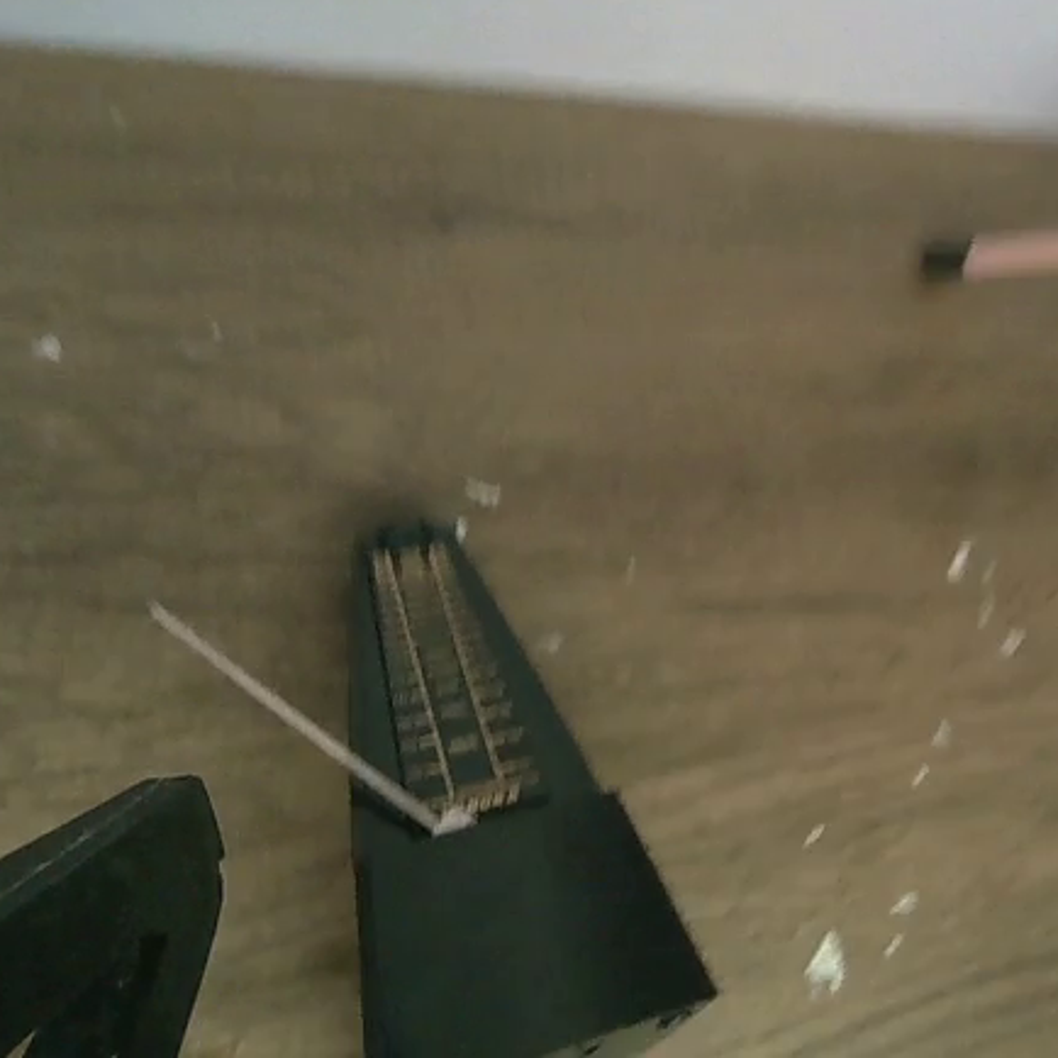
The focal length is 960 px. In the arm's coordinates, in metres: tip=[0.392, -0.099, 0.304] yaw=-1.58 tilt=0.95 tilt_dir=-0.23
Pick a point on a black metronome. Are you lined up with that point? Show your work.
Black metronome: pixel (525, 934)
Spot straight below the gripper: (461, 919)
Gap right in the picture ≈ 0.017 m
Gap up in the picture ≈ -0.003 m
Picture right, in the arm's axes = (cos(yaw), sin(yaw)) = (cos(-1.58), sin(-1.58)) = (-0.009, -1.000)
Picture up, in the arm's axes = (-sin(yaw), cos(yaw)) = (1.000, -0.009)
Move = gap right · picture right + gap up · picture up = 0.017 · (-0.009, -1.000) + (-0.003) · (1.000, -0.009) = (-0.003, -0.017) m
New position = tip + move = (0.392, -0.099) + (-0.003, -0.017) = (0.389, -0.116) m
Length of the move = √((-0.003)² + (-0.017)²) = 0.017 m
Lined up (within 0.02 m)? 0.017 < 0.02, so yes
